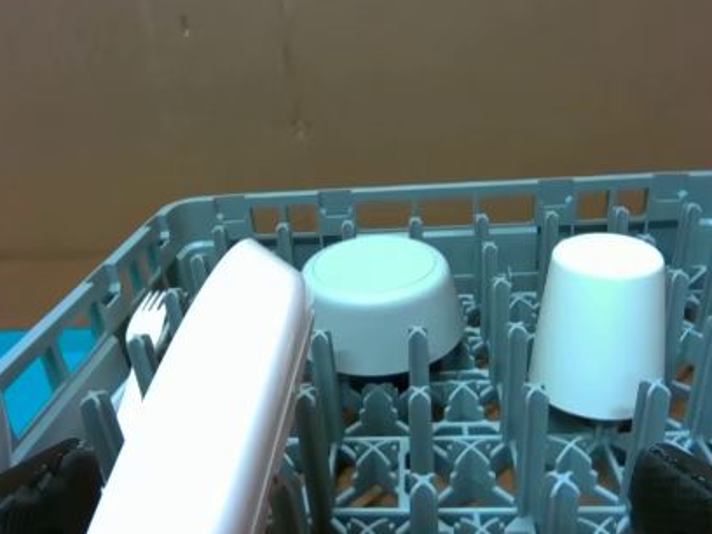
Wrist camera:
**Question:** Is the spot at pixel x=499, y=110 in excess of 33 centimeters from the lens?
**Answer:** yes

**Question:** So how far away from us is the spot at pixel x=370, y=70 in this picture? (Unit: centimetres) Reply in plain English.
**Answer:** The depth at the spot at pixel x=370, y=70 is 56.6 centimeters.

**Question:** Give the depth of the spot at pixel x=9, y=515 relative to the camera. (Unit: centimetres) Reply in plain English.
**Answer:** The z-distance from the camera to the spot at pixel x=9, y=515 is 7.3 centimeters.

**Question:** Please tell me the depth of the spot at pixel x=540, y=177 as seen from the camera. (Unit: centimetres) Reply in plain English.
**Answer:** The distance between the lens and the spot at pixel x=540, y=177 is 59.0 centimeters.

